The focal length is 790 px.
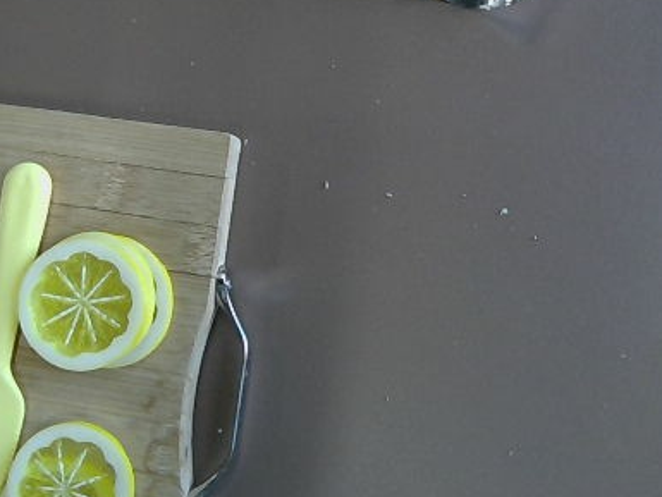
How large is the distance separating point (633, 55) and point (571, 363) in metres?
0.139

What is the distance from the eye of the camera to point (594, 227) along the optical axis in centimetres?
35.2

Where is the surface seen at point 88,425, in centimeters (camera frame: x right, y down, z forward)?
(-10.8, 7.8, 36.0)

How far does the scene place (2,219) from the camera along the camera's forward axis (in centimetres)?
35.8

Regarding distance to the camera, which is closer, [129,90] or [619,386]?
[619,386]

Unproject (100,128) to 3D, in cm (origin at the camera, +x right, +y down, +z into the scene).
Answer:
(-10.6, -5.5, 36.2)

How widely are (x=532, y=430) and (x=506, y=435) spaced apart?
1.1 centimetres

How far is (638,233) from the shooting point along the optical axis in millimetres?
350

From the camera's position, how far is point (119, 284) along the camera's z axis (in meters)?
0.350

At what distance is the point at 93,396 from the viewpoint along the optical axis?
1.194ft

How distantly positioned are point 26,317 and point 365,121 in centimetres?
17.5

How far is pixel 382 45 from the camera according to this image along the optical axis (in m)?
0.362

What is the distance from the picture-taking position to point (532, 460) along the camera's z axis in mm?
358

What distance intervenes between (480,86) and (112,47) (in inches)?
6.93

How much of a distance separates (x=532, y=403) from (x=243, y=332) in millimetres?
133

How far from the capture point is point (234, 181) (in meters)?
0.364

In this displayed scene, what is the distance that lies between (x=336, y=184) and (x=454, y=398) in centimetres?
11.0

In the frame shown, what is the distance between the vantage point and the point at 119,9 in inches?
14.84

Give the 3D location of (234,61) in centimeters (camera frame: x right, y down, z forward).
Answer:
(-4.6, -8.9, 37.0)
